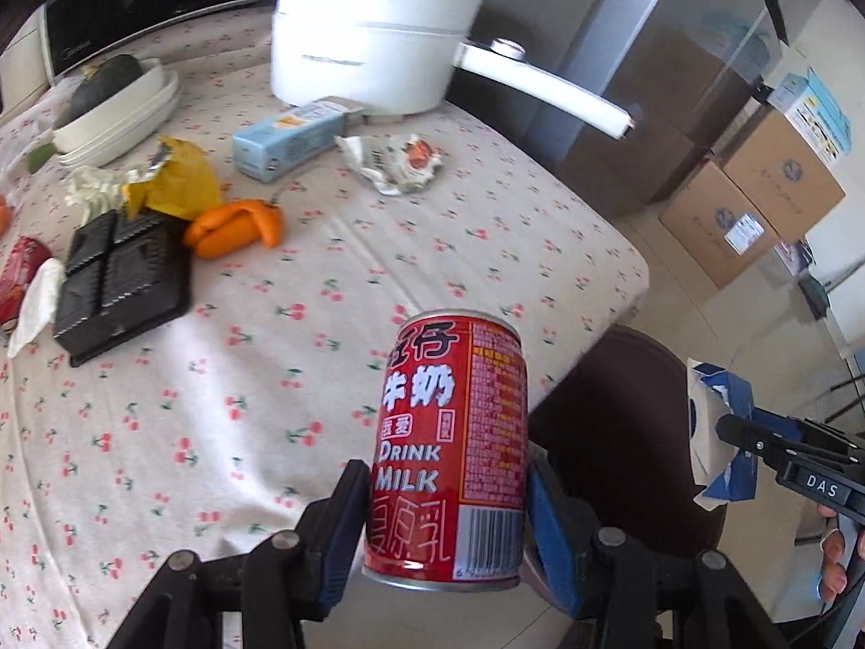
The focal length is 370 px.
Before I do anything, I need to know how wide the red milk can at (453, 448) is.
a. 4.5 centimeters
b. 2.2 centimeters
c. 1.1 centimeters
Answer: a
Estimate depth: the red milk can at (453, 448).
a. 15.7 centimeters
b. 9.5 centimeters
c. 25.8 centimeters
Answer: b
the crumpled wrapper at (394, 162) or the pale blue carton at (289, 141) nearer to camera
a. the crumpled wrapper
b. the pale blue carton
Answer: b
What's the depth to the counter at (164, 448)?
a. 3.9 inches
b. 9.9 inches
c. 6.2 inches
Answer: c
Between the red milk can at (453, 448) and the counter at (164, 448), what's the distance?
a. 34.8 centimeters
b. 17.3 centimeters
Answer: b
